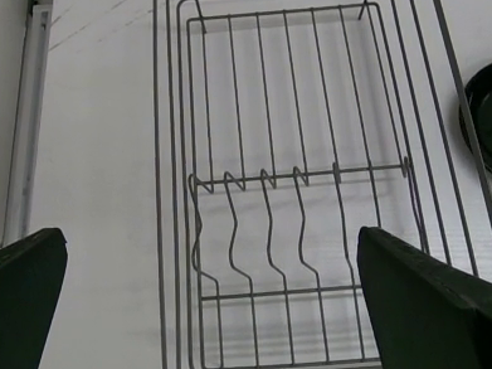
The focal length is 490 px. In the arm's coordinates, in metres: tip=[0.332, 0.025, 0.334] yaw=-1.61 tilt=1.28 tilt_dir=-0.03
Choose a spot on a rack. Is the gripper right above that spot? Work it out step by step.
Rack: at (311, 189)
Going straight down, the gripper lands at: (239, 336)
Gap right in the image ~ 0.074 m
Gap up in the image ~ 0.138 m
Image right, in the arm's axes = (cos(yaw), sin(yaw)) = (cos(-1.61), sin(-1.61)) = (-0.039, -0.999)
Image up, in the arm's axes = (-sin(yaw), cos(yaw)) = (0.999, -0.039)
Move = gap right * image right + gap up * image up = 0.074 * (-0.039, -0.999) + 0.138 * (0.999, -0.039) = (0.135, -0.079) m
Goal = tip + move = (0.332, 0.025) + (0.135, -0.079) = (0.467, -0.054) m
Length of the move = sqrt(0.135**2 + (-0.079)**2) = 0.156 m
Lined up (within 0.02 m)? 0.156 >= 0.02, so no
